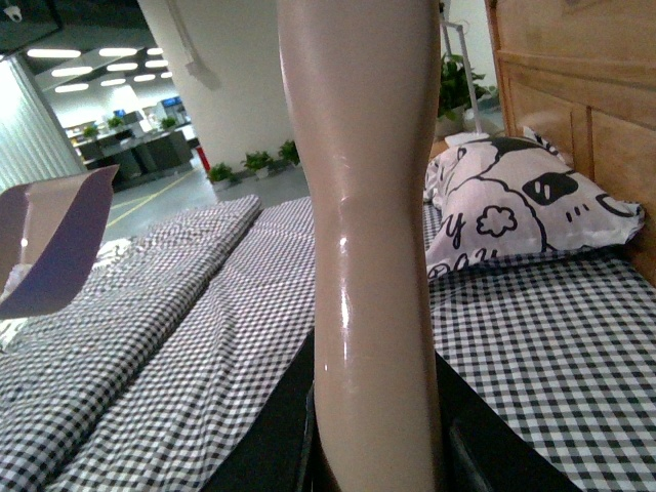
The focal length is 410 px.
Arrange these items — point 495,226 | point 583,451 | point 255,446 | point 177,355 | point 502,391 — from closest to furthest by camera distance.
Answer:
point 255,446
point 583,451
point 502,391
point 495,226
point 177,355

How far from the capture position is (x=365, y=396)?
0.067 metres

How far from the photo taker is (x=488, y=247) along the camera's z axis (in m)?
0.723

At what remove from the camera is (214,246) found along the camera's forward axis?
4.437 ft

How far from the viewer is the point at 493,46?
1.189m

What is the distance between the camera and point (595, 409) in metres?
0.481

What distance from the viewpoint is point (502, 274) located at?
77.6cm

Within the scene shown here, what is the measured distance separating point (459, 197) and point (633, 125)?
0.285 metres

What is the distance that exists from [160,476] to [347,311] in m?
0.676

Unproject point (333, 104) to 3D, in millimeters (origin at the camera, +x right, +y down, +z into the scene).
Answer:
(1, -32, 87)

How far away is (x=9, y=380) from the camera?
89.0 cm

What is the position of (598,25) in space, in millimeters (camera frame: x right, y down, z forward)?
(419, -351, 628)

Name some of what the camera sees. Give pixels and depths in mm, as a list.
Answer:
- beige handle (369, 205): 80 mm

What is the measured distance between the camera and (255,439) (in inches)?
2.43

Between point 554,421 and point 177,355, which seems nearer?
point 554,421

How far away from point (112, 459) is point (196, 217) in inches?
42.69

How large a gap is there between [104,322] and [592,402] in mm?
1050

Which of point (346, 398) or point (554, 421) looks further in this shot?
point (554, 421)
